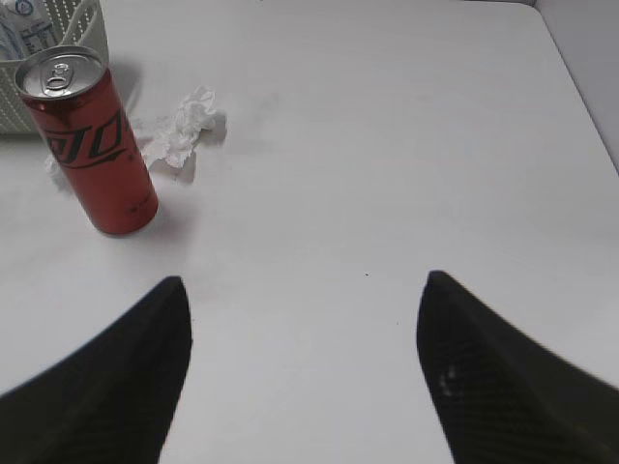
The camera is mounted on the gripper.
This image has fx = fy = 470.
- Give me the direct distance from the milk @ (24, 19) to the spot at (319, 316). In centimetres, please. Round it.
= 42
- Let me know the depth of the milk @ (24, 19). In centimetres, please. Round it.
= 48
- Not the pixel distance, the real one: how far is the spot at (24, 243) from the spot at (64, 292) in centimetres? Round it.
= 6
- Taking 70 centimeters as the threshold, is the spot at (127, 101) beyond it from the camera?
= No
